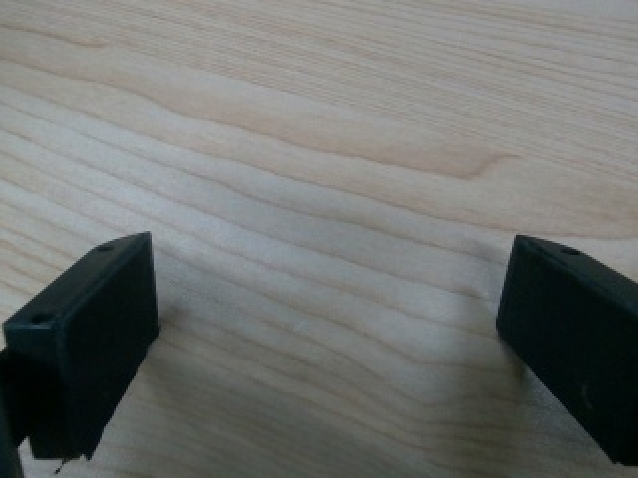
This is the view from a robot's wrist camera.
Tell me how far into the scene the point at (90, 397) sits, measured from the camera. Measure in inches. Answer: The point at (90, 397) sits about 2.5 inches away.
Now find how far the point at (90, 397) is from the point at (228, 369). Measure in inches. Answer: roughly 1.5 inches
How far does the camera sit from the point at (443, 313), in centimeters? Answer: Maybe 10.6 centimeters.
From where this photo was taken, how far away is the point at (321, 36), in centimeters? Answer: Somewhere near 14.9 centimeters.
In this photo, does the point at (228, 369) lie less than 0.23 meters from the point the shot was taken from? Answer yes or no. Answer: Yes.
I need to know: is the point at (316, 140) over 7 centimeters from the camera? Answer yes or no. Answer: Yes.
